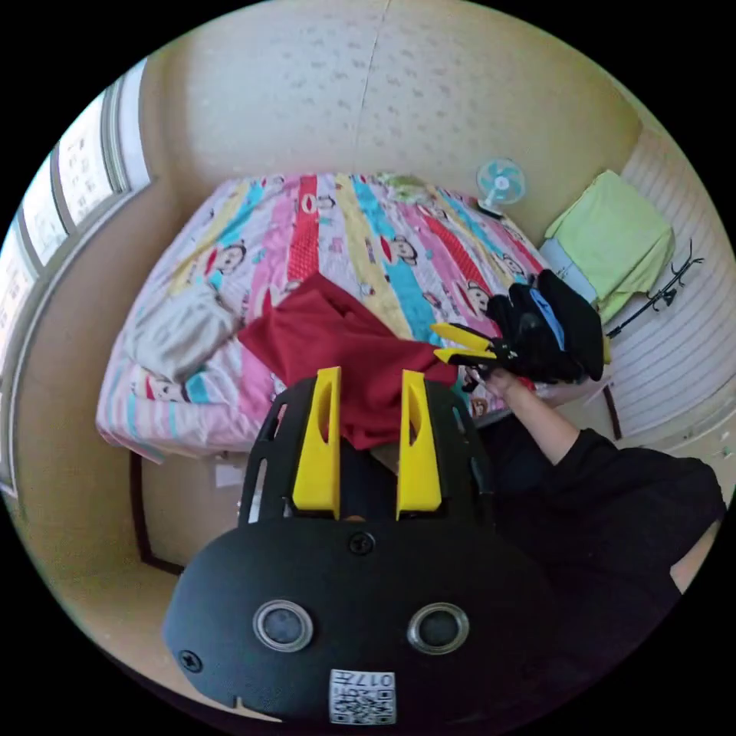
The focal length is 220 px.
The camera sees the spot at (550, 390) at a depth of 57.3 cm.
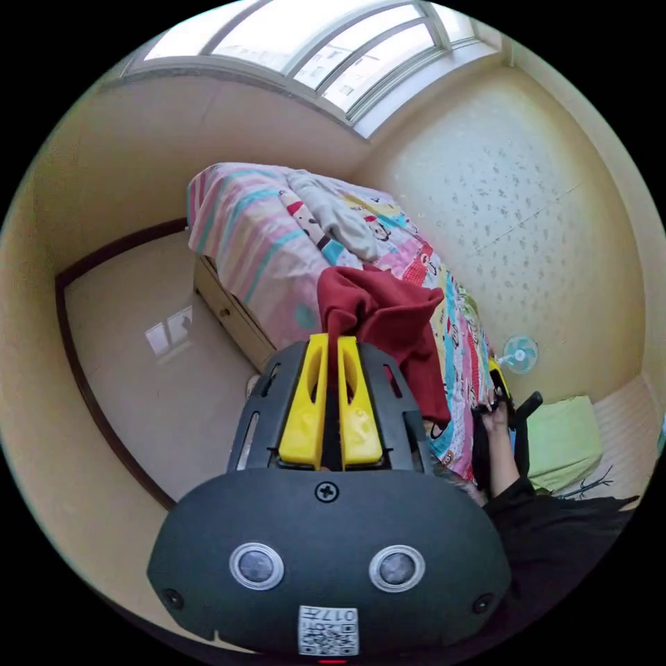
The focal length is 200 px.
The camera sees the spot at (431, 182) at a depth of 117.1 cm.
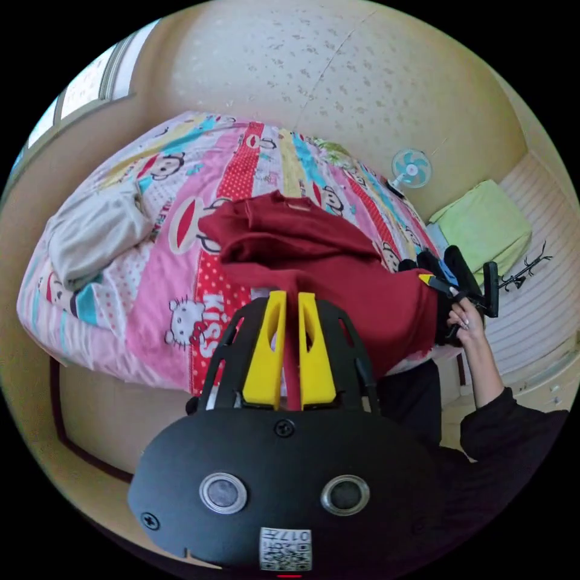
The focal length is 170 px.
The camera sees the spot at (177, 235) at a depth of 30.3 cm.
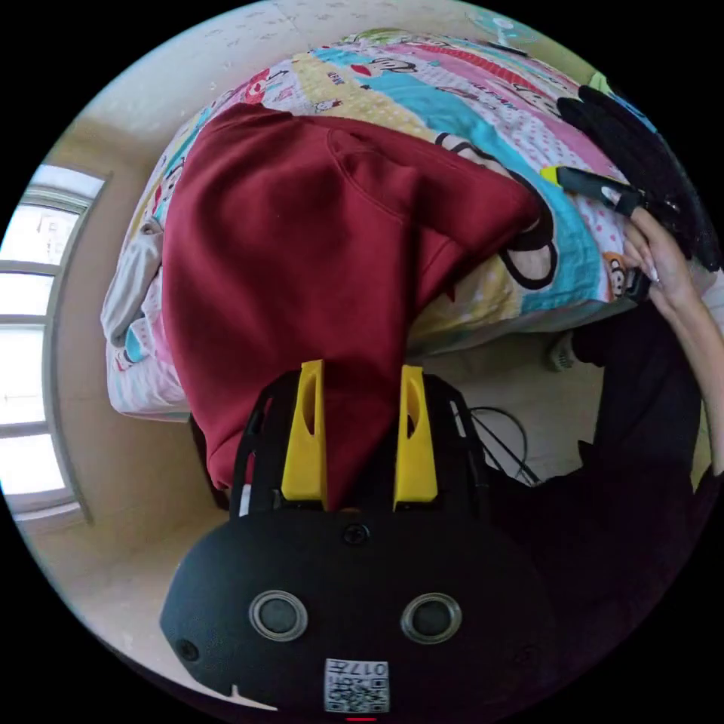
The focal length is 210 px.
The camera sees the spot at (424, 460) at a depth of 7.2 cm.
